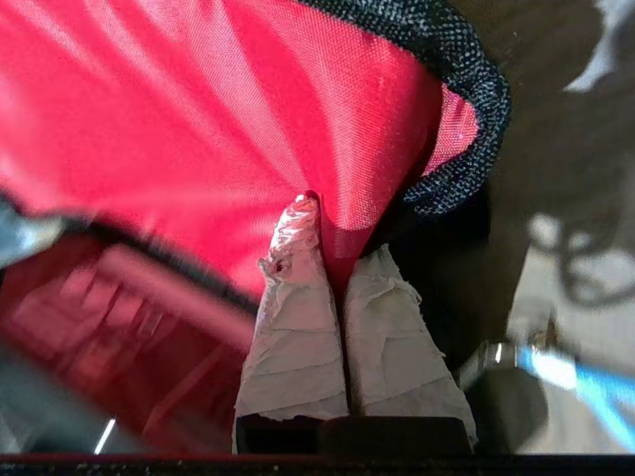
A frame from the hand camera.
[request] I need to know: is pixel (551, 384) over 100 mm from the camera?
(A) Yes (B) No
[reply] (A) Yes
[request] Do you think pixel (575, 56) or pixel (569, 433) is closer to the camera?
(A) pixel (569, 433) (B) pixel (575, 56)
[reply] (B) pixel (575, 56)
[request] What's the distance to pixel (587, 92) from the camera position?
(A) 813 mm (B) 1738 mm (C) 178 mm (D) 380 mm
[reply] (C) 178 mm
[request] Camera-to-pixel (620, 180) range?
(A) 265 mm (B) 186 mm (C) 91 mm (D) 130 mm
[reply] (B) 186 mm
